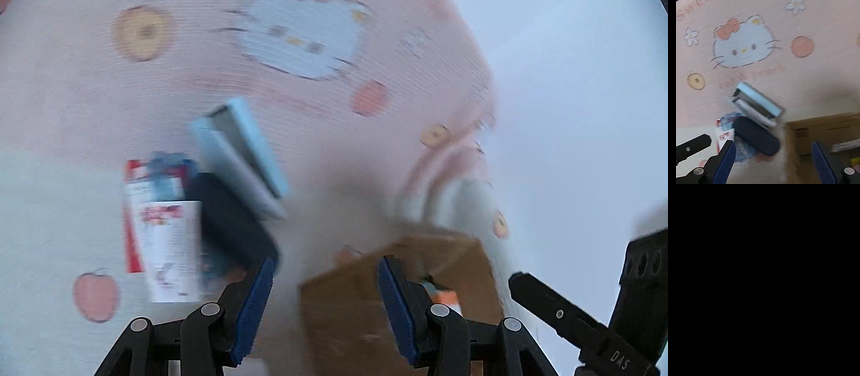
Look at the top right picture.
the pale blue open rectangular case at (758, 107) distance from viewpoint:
45.8 centimetres
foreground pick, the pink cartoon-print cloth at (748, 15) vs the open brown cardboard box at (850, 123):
The open brown cardboard box
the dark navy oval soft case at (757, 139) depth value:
42.0 centimetres
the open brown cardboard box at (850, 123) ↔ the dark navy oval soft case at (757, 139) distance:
27.7 centimetres
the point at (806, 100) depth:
46.1 centimetres
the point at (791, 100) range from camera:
46.4 centimetres
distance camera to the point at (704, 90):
45.6 centimetres
